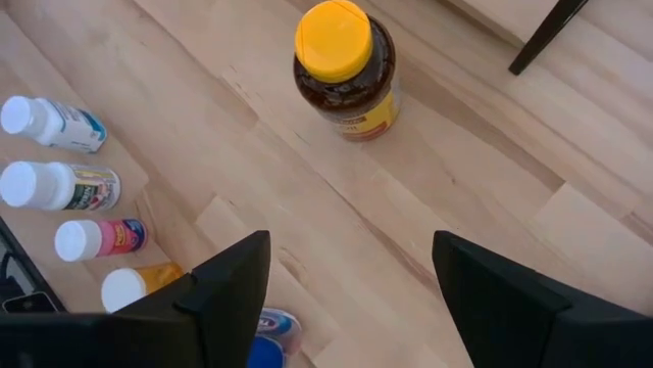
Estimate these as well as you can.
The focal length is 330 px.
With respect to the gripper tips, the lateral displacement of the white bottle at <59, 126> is 29.4 centimeters to the left.
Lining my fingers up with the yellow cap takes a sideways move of 0.5 centimeters to the left.
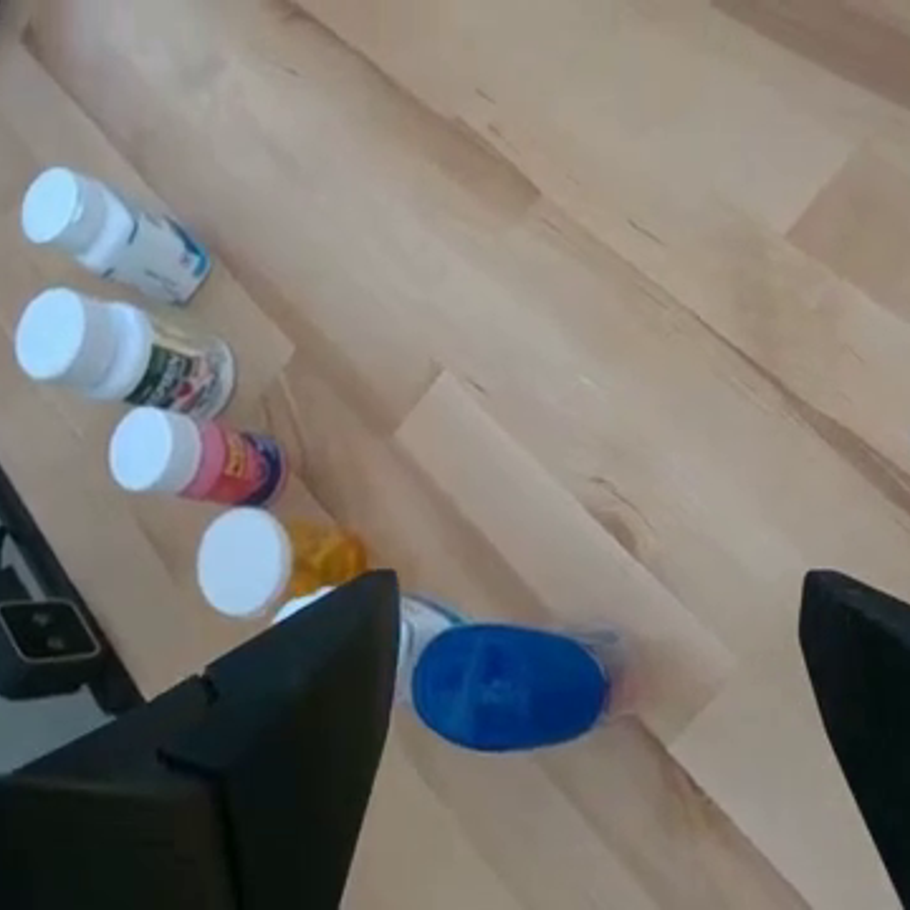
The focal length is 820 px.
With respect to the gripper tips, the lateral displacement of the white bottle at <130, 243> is 21.9 centimeters to the left.
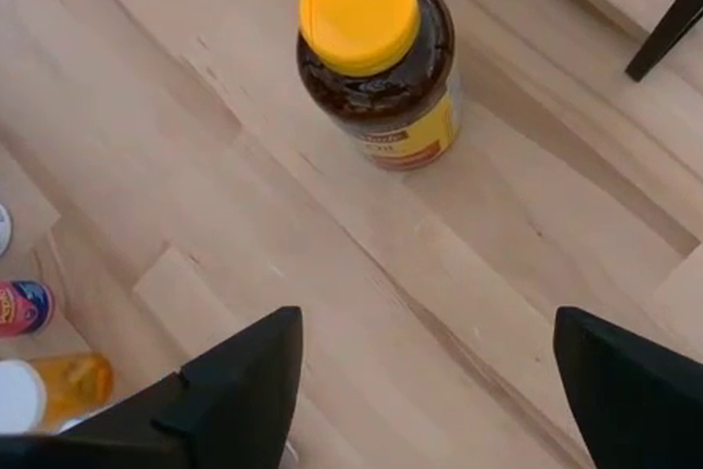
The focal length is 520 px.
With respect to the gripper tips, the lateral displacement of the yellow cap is 2.1 centimeters to the left.
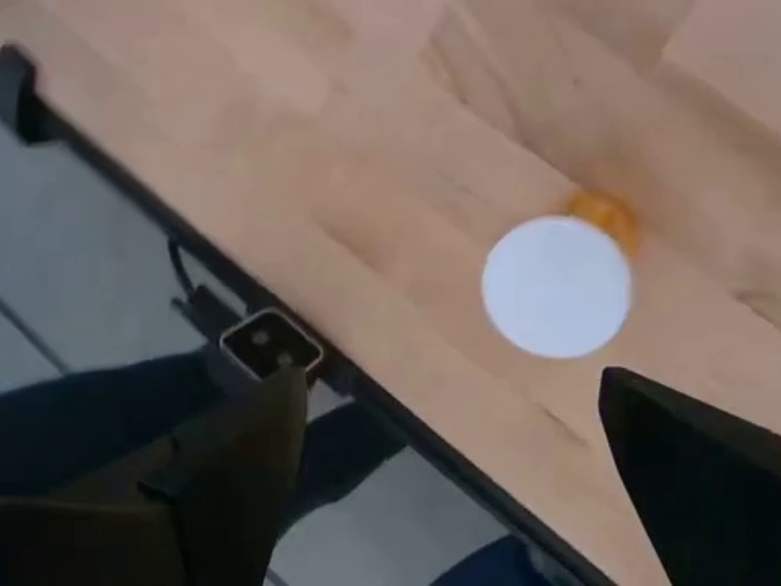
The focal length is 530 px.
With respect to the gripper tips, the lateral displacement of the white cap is 3.2 centimeters to the right.
